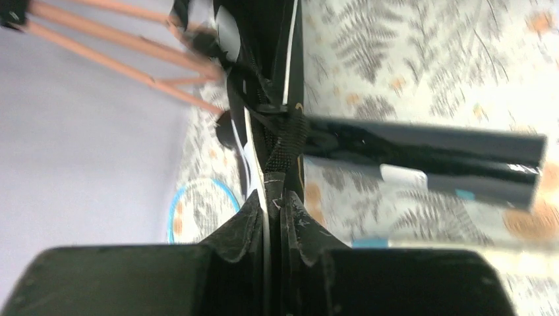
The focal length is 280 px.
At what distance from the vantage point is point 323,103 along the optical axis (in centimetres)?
40.4

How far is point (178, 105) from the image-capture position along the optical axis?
0.62m

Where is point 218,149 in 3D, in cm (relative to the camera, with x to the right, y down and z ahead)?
(-12.1, -2.2, 55.0)

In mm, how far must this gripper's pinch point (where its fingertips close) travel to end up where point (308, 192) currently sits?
267

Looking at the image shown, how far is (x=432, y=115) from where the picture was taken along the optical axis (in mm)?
313

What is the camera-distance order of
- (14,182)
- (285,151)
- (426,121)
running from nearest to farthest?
(285,151), (426,121), (14,182)

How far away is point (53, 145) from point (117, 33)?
0.23 meters

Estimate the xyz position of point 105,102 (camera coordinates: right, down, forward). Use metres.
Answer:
(-0.322, -0.108, 0.515)

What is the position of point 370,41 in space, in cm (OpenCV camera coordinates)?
(11.6, -15.5, 36.3)

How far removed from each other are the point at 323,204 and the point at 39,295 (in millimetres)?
376

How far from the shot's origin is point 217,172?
0.55 m

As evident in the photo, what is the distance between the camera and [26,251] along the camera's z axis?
0.48 metres

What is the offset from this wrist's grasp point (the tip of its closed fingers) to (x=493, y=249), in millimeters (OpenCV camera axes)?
(195, 61, 105)

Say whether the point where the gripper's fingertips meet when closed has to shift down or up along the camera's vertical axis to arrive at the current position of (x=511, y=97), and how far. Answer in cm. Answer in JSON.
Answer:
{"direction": "up", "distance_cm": 8.0}

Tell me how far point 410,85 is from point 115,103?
1.653 ft

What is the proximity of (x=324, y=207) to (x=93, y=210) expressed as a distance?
45.2 centimetres

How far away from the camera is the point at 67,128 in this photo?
1.581 ft

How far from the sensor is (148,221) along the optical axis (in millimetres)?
637

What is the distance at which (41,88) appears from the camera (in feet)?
1.46

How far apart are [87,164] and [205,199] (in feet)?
0.73

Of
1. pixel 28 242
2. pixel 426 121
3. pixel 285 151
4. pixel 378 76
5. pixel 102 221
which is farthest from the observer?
pixel 102 221

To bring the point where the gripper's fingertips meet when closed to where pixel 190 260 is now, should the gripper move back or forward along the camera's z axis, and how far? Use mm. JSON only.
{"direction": "back", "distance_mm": 117}

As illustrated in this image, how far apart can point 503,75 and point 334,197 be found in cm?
22.6

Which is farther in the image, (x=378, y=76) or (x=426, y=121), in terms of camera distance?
(x=378, y=76)

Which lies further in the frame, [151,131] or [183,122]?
[183,122]

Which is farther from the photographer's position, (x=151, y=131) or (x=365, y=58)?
(x=151, y=131)

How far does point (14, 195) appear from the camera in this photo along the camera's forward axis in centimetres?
45.2
